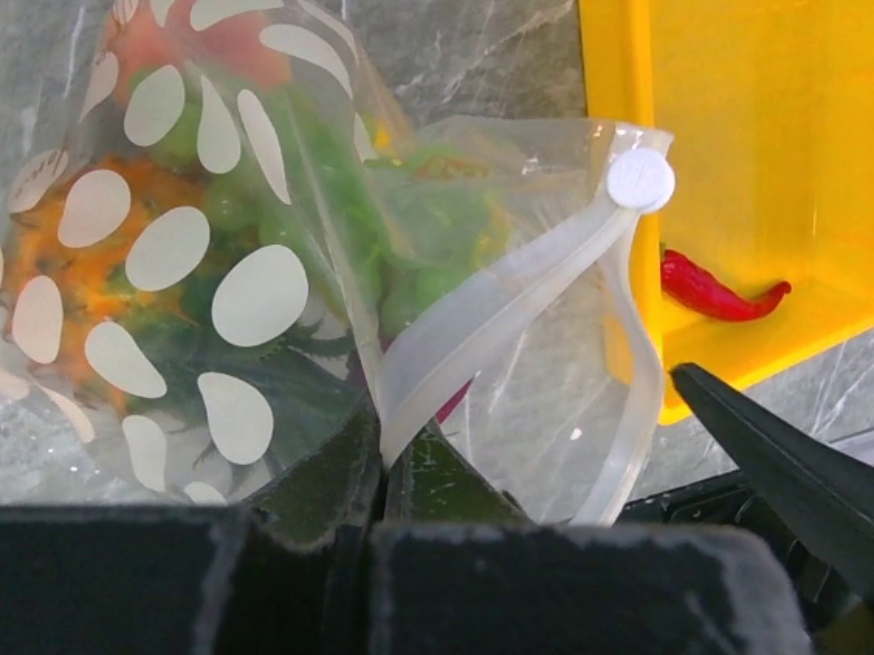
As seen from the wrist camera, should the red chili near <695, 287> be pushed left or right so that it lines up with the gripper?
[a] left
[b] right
a
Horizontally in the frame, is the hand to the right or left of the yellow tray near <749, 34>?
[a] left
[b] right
a
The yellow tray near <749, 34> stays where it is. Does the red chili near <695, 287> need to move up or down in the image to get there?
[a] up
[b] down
a
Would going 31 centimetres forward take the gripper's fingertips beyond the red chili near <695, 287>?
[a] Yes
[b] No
a
